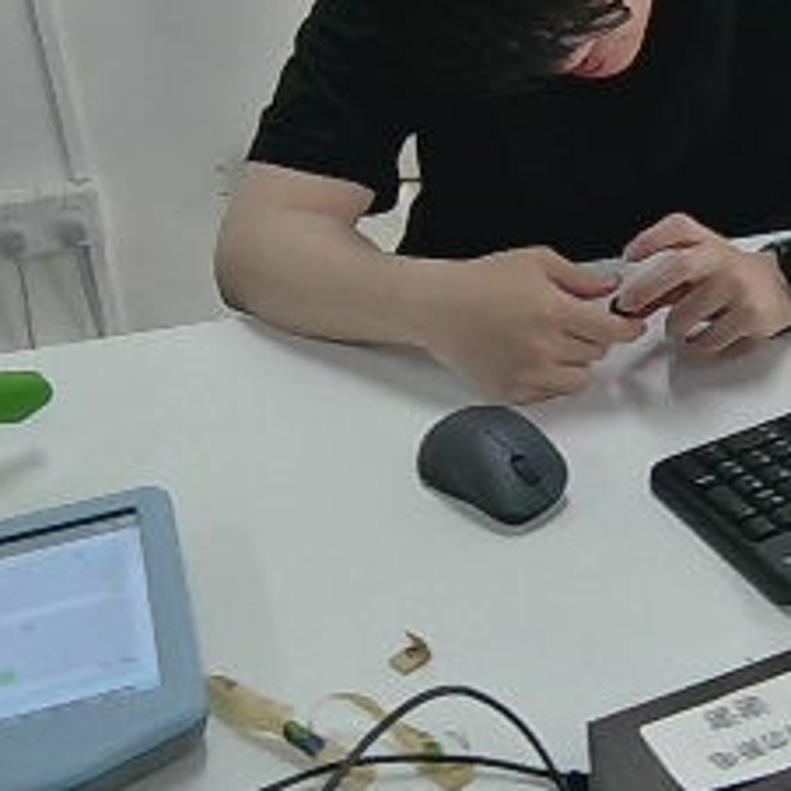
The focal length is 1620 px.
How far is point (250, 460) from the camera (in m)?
1.022
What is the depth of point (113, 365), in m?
1.138
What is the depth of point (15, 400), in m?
1.006
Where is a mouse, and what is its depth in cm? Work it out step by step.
Location: (488, 456)
Opposite edges: (472, 506), (523, 414)
Apparent size = sqrt((523 - 472)^2 + (506 - 414)^2) = 105 px
Real size ≈ 6.5 cm
Depth = focal length * real size / apparent size = 1620 * 6.5 / 105 = 100.3 cm
